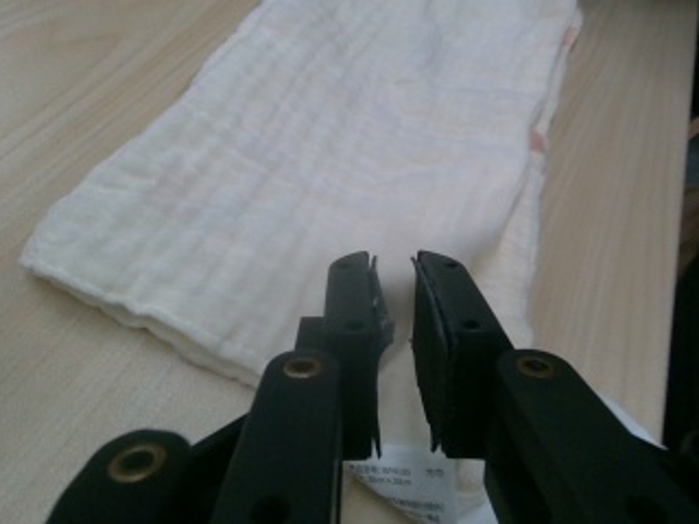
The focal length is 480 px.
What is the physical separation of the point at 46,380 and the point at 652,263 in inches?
8.41

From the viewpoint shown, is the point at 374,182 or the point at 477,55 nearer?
the point at 374,182

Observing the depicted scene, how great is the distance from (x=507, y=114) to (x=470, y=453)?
16.9 cm

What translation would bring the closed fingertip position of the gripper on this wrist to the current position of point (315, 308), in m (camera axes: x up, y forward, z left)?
(-0.007, 0.032, 0.020)

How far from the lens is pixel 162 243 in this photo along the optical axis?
14.6 cm

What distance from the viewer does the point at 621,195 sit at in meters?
0.207

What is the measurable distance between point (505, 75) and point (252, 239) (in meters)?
0.152

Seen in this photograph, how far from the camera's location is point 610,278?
7.14 inches

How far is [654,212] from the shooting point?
8.12 inches

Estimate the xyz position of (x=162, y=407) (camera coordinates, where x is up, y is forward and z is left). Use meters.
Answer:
(-0.038, 0.123, 0.049)

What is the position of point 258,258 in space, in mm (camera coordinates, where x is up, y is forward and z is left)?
(1, 151, 29)

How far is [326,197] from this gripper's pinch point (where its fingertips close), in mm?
66

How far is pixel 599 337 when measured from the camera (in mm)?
166

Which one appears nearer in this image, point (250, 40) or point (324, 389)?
point (324, 389)

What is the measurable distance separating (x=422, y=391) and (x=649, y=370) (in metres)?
0.114

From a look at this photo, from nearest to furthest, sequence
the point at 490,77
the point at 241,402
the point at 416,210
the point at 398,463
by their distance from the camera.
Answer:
the point at 398,463 → the point at 241,402 → the point at 416,210 → the point at 490,77

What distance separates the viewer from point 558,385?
0.066 m

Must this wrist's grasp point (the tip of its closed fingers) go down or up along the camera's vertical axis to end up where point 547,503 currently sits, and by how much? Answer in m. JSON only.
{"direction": "down", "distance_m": 0.020}

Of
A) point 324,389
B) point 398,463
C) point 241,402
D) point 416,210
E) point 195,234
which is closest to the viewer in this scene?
point 324,389

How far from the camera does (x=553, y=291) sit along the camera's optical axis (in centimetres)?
17.2

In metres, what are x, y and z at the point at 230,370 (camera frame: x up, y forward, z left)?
(-0.030, 0.131, 0.033)

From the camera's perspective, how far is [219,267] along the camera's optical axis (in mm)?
147

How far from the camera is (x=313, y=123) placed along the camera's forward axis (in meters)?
0.185

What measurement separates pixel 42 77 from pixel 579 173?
0.713ft

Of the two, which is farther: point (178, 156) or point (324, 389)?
point (178, 156)

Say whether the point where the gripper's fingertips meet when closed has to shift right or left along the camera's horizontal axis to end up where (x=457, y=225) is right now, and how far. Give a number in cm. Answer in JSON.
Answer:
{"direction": "right", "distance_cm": 2.9}

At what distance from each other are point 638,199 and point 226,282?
18.1 cm
